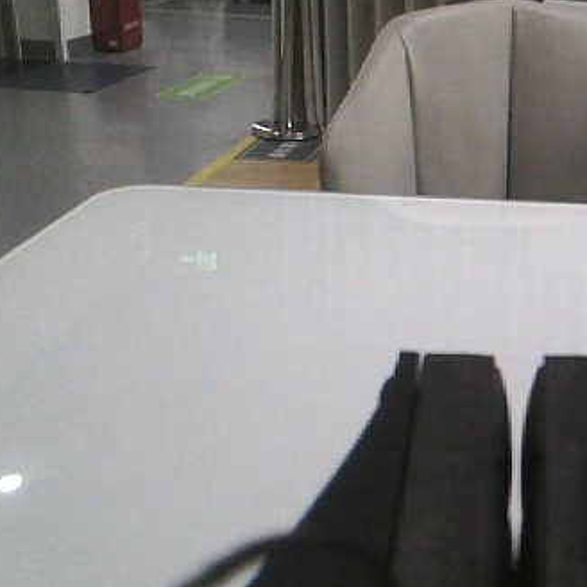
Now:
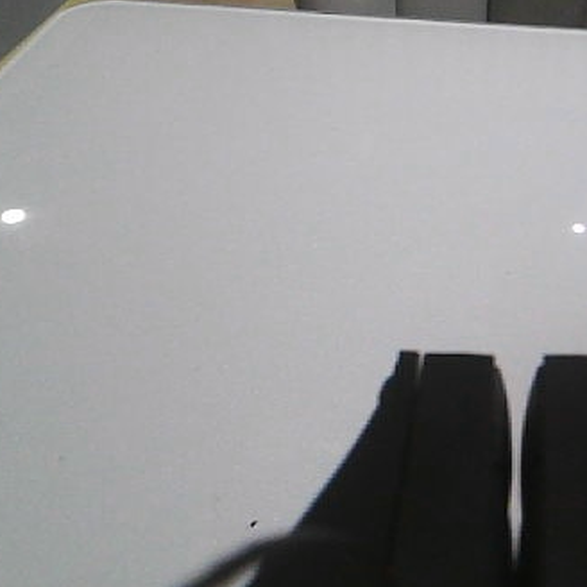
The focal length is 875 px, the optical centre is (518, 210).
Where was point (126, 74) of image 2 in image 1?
[156, 240]
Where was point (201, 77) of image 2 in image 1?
[229, 243]
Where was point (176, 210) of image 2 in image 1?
[197, 348]
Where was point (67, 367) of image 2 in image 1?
[70, 484]
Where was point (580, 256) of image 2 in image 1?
out of view
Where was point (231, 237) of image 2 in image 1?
[252, 370]
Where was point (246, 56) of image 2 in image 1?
[274, 227]
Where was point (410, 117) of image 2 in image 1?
[435, 272]
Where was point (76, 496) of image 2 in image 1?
out of view
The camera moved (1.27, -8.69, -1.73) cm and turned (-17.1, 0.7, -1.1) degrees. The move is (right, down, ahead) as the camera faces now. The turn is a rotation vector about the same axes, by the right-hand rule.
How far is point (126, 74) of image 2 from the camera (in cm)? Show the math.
Match in image 1: (156, 240)
Lens distortion: small
Corrected for the turn = (156, 240) rotated by (17.1, -0.7, 1.1) degrees = (132, -35)
Disparity in y = -35 - 74 = -109 px
Pixels from centre = -35 - 210 = -245 px
Depth = (focal length * move down - pixels from centre * move ahead) / disparity = (875 * (-8.69) - (-245) * (-1.73)) / (-109) = (-7603.75 - 423.85) / (-109) = -8027.6 / (-109) = 73.6 cm
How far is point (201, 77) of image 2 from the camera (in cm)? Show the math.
Match in image 1: (229, 243)
Lens distortion: small
Corrected for the turn = (229, 243) rotated by (17.1, -0.7, 1.1) degrees = (209, -30)
Disparity in y = -30 - 77 = -107 px
Pixels from centre = -30 - 210 = -240 px
Depth = (focal length * move down - pixels from centre * move ahead) / disparity = (875 * (-8.69) - (-240) * (-1.73)) / (-107) = (-7603.75 - 415.2) / (-107) = -8018.95 / (-107) = 74.9 cm
